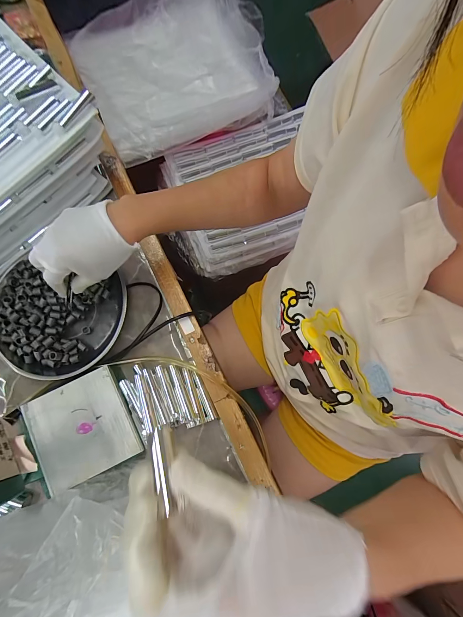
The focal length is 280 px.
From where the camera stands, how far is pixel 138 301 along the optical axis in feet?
1.447

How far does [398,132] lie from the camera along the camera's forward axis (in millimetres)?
225

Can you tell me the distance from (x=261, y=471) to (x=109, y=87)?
2.790 feet

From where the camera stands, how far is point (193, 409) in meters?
0.357

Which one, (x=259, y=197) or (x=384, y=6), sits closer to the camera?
(x=384, y=6)

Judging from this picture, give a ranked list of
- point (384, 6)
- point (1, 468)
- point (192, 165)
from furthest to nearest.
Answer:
point (192, 165)
point (384, 6)
point (1, 468)

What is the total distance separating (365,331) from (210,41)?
0.774 m

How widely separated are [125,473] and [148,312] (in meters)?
0.228

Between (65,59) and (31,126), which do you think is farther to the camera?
(65,59)

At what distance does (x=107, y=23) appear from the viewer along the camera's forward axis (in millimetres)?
743

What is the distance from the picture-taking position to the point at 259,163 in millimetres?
420

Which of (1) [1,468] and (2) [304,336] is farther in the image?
(2) [304,336]

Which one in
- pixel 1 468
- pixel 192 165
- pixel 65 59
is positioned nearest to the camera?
pixel 1 468

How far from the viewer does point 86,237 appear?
0.322 m

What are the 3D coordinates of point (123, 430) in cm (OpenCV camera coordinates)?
(-13.6, 16.0, 33.5)

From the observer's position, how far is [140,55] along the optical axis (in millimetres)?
744

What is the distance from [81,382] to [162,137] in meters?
0.545

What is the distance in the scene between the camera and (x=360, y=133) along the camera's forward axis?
24.9 centimetres

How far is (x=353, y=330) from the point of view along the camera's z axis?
0.278 metres

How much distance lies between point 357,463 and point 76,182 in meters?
0.669

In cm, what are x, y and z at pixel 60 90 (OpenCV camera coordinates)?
(-22.1, -27.3, 39.9)

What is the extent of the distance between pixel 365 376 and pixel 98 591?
0.278 metres

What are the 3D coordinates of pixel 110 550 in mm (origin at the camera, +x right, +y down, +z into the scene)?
(-82, 167, 170)
